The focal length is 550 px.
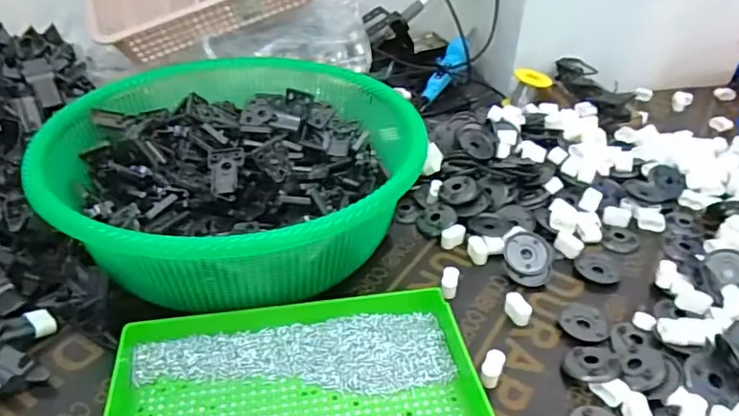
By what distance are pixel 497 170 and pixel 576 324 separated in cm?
19.9

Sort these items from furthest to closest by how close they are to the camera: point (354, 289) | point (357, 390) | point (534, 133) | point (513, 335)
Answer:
point (534, 133) → point (354, 289) → point (513, 335) → point (357, 390)

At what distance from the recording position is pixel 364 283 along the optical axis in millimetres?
506

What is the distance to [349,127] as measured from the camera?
588 millimetres

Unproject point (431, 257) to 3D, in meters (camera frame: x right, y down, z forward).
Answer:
(0.061, 0.048, 0.538)

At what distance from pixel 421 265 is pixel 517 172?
166 mm

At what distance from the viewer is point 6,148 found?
549 mm

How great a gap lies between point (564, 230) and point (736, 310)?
0.159 metres

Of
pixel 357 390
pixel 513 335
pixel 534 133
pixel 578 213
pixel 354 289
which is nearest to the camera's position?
pixel 357 390

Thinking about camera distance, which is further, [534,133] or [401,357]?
[534,133]

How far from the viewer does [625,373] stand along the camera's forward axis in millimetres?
416

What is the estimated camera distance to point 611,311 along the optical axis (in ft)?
1.570

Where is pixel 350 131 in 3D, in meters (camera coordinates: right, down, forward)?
(-0.020, -0.081, 0.585)

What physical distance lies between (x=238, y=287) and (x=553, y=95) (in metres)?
0.608

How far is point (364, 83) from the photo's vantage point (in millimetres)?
599

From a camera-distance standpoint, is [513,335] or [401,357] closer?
[401,357]

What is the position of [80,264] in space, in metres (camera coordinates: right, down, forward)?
(-0.255, 0.050, 0.486)

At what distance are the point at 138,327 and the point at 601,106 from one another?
2.002ft

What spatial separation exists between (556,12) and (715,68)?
0.306 metres

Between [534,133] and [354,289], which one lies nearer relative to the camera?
[354,289]

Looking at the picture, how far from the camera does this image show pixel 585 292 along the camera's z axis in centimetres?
50.1

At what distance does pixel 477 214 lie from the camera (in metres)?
0.570

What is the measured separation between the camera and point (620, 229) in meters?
0.574
